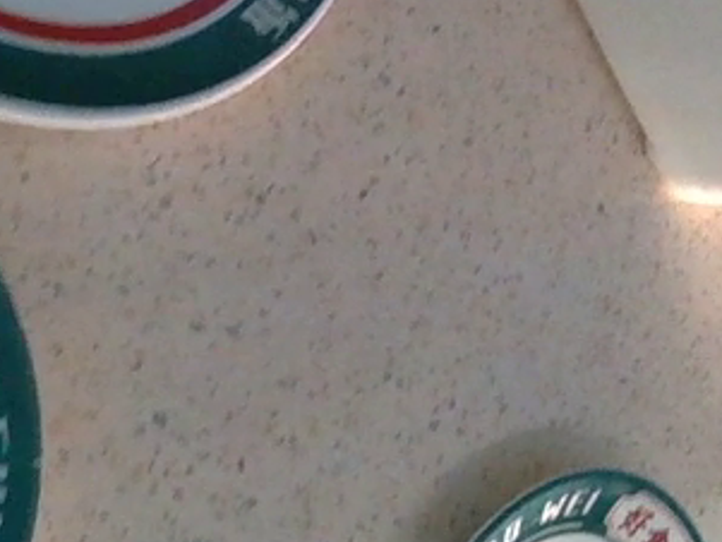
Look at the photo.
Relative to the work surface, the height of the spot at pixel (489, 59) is 0.0 centimetres.
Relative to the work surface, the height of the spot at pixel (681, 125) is 2.0 centimetres.
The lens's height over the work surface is 23.2 centimetres.
